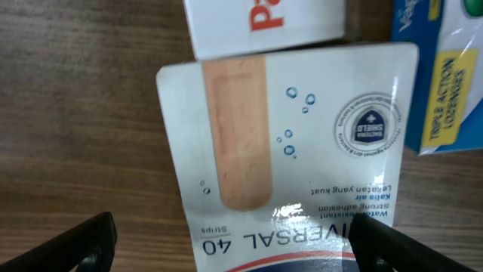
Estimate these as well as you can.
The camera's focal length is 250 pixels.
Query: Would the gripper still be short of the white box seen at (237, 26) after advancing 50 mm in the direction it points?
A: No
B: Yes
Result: A
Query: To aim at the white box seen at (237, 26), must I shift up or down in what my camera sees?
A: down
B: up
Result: B
